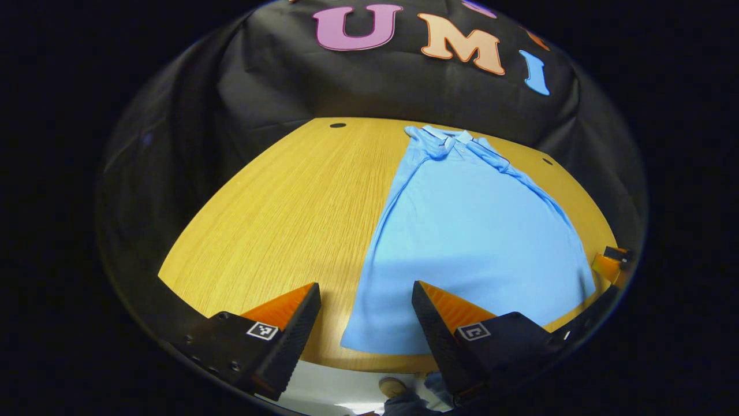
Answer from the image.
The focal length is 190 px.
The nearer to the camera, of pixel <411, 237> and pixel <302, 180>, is pixel <411, 237>.
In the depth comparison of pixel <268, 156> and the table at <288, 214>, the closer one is the table at <288, 214>.
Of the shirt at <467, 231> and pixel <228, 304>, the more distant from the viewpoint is the shirt at <467, 231>.
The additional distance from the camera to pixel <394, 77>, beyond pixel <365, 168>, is 0.15 m.
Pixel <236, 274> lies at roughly 0.15 m from the camera.
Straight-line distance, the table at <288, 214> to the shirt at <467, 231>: 0.23 m.
